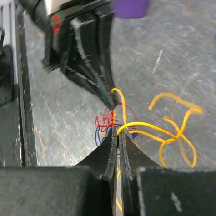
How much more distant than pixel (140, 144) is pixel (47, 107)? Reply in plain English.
Something like 91 mm.

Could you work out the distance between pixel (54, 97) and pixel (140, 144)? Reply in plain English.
The distance is about 231 mm.

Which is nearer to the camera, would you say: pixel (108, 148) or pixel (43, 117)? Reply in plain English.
Pixel (108, 148), it seems.

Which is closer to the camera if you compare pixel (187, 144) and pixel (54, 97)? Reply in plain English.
Closer: pixel (187, 144)

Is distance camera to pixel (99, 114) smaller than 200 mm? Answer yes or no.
no

